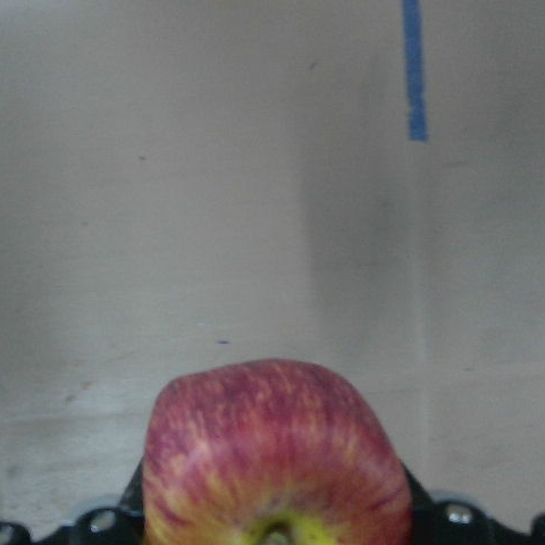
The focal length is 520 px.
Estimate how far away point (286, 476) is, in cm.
10.3
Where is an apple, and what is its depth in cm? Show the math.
Position in the image: (267, 451)
Endpoints: (144, 451), (394, 451)
Span in the image = 394 − 144 = 250 px
Actual span ≈ 5.4 cm
Distance = focal length × actual span ÷ span in the image = 520 × 5.4 ÷ 250 = 11.2 cm
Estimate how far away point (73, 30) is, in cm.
28.3
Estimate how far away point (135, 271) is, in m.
0.290
